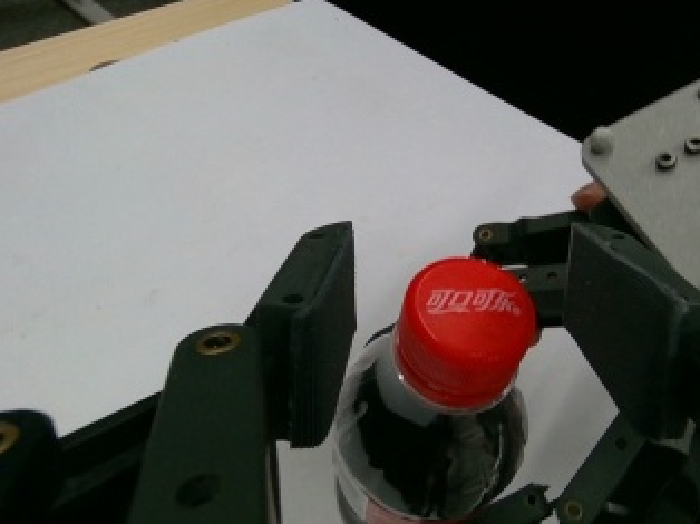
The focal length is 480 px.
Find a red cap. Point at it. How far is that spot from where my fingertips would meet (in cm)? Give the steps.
Where the fingertips would meet: at (472, 284), depth: about 11.2 cm
Red cap: at (464, 328), depth: about 10.2 cm
Ahead = object depth - fingertip depth = 10.2 - 11.2 = -1.0 cm
Right of the fingertips: about -0.2 cm
Down from the fingertips: about 0.9 cm
Total distance = sqrt(ahead^2 + right^2 + down^2) = sqrt((-1.0)^2 + (-0.2)^2 + 0.9^2) = 1.4 cm
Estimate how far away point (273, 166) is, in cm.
38.6
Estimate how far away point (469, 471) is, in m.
0.13
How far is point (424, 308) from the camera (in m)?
0.10
